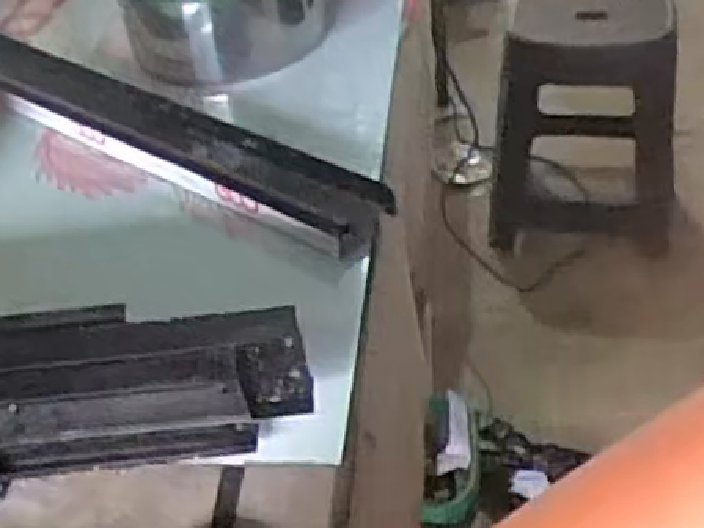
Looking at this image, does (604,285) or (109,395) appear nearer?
(109,395)

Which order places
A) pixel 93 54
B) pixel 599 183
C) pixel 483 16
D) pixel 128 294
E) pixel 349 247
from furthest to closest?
1. pixel 483 16
2. pixel 599 183
3. pixel 93 54
4. pixel 128 294
5. pixel 349 247

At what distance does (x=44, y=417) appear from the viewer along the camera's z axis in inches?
22.96

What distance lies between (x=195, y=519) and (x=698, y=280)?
150.1 cm

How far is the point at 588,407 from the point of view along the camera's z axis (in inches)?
75.02

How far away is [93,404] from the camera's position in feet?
1.900

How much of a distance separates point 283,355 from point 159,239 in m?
0.252

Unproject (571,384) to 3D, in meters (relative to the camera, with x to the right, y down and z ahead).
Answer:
(0.435, 0.238, 1.904)

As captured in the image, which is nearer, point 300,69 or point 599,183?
point 300,69

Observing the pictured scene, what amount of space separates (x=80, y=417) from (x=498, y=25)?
2419 millimetres

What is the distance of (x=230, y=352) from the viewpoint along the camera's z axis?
22.06 inches

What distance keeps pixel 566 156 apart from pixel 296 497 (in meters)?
1.689

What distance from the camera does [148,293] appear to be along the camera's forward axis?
80.9cm

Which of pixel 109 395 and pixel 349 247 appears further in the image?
pixel 349 247

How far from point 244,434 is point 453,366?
4.311 feet

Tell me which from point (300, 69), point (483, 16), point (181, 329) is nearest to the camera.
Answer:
point (181, 329)

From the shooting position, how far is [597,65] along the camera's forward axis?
1804 mm

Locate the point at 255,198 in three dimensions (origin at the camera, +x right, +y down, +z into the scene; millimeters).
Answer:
(-77, -52, 781)

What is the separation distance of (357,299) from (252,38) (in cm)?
40.6

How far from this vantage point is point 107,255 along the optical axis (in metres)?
0.811

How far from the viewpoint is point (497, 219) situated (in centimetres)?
186.9

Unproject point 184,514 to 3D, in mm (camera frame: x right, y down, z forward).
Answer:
(-100, 150, 578)

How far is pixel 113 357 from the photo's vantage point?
0.561m
